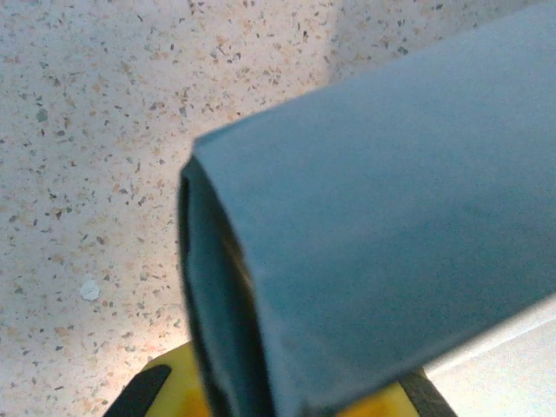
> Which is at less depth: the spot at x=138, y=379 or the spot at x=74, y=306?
spot at x=138, y=379
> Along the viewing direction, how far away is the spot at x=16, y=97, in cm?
13.1
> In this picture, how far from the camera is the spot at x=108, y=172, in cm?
13.4
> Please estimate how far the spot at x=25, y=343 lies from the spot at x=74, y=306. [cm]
2.2
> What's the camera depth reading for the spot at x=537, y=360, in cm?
15.3
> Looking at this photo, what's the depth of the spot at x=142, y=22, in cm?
13.8
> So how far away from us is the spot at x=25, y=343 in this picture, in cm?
12.8
